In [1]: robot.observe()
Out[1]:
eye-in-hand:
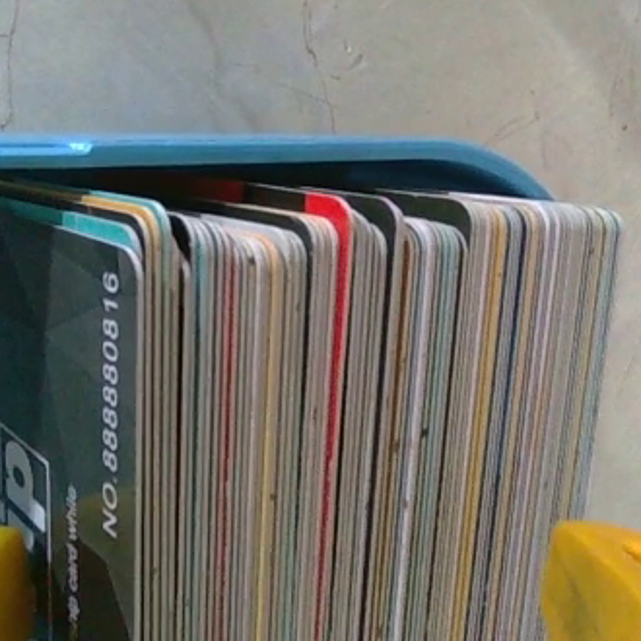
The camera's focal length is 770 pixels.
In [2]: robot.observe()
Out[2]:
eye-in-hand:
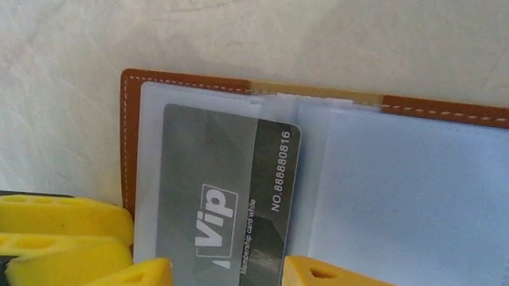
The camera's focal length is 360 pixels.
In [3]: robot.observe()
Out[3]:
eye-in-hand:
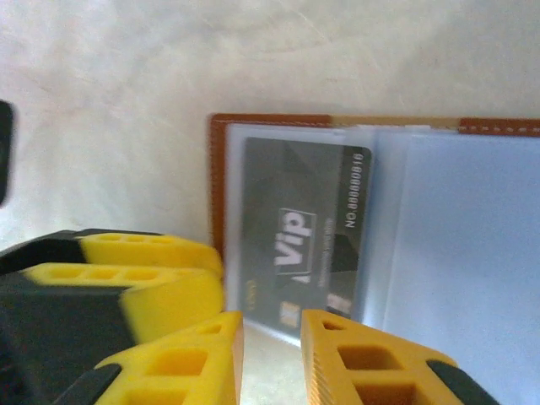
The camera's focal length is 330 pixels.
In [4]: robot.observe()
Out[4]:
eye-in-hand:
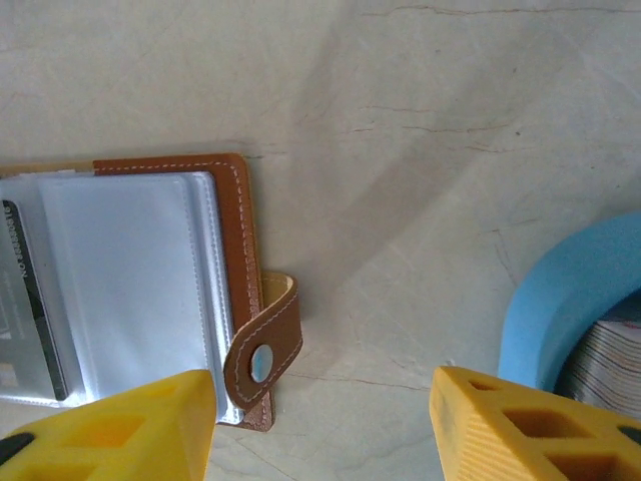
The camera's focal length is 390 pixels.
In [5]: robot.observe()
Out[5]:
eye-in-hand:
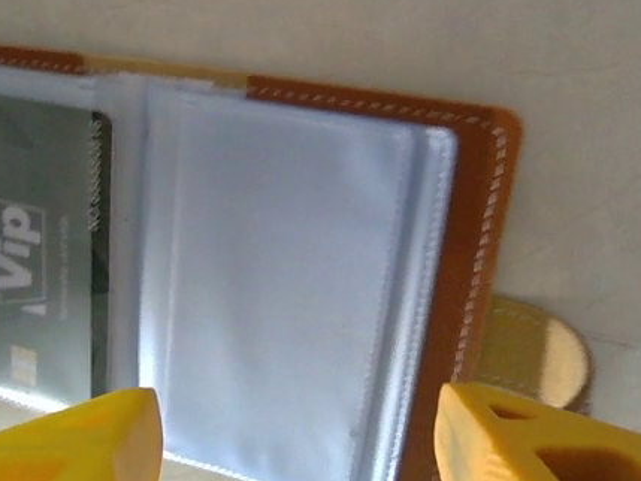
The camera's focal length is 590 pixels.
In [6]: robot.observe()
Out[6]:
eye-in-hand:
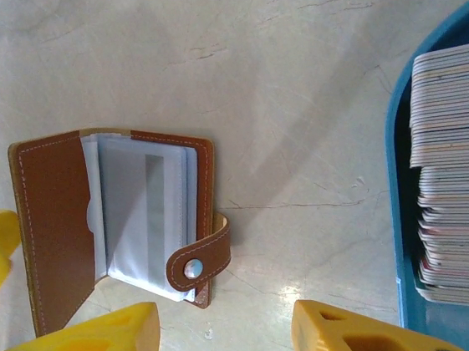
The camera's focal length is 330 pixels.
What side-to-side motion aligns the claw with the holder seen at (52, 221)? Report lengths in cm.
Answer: Left 8.7 cm.
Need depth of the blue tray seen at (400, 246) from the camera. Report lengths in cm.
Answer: 10.6 cm.
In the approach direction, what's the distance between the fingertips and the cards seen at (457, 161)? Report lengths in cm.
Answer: 0.9 cm.
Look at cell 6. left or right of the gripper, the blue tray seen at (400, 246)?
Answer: Right.
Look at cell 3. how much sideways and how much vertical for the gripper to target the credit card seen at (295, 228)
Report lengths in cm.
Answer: Right 1.1 cm, then up 0.2 cm.
